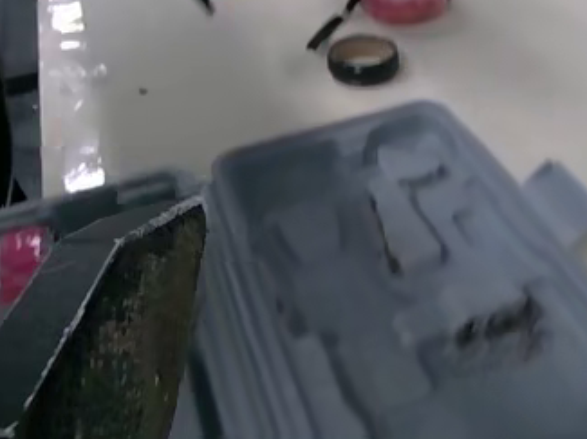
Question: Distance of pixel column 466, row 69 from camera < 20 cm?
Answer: Nope

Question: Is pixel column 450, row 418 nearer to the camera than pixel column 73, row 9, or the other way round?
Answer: Pixel column 450, row 418

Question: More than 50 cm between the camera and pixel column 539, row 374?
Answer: Nope

